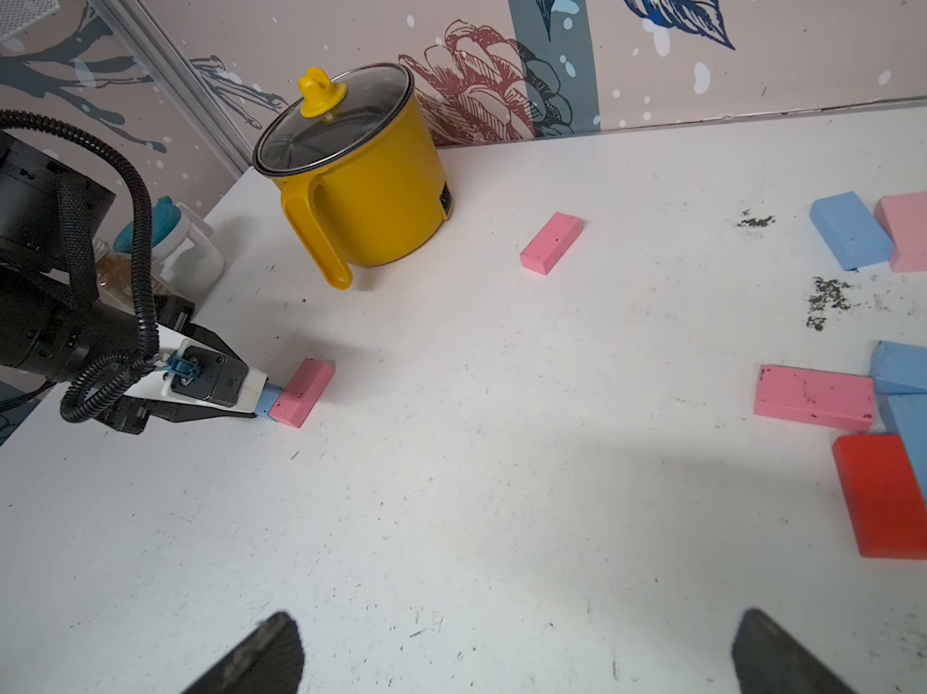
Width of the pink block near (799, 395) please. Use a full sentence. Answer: To fit around the pink block near (799, 395), the fingers should spread 3.2 cm.
